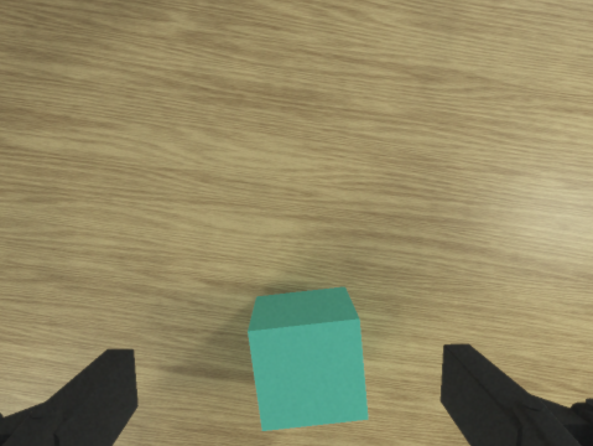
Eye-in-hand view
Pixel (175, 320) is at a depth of 29.2 cm.
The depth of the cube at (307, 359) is 23.2 cm.
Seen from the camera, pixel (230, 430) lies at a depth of 30.5 cm.
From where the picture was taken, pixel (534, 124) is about 27.8 cm away.
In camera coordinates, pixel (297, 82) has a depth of 27.2 cm.
